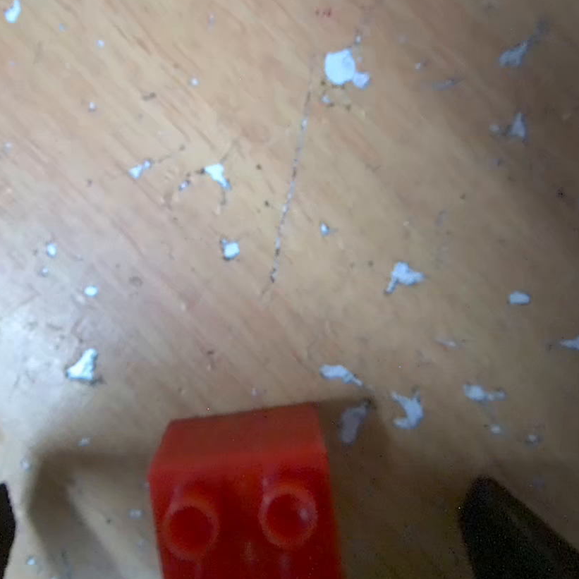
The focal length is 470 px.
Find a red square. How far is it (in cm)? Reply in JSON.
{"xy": [247, 535], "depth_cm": 8.0}
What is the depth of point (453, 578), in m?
0.098
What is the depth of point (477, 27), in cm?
9.4
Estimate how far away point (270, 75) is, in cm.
9.7
